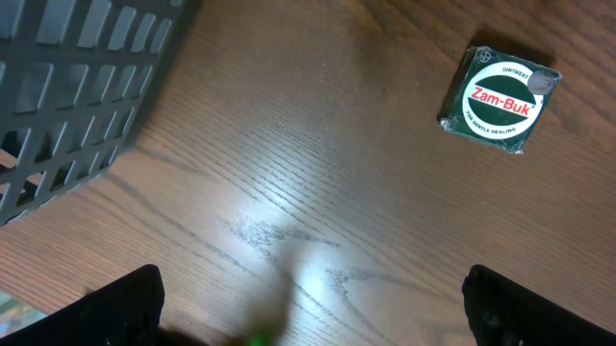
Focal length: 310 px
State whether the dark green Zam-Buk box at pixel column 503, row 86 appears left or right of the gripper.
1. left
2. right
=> 2. right
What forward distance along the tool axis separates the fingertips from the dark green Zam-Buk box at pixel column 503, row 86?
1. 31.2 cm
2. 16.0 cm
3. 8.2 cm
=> 2. 16.0 cm
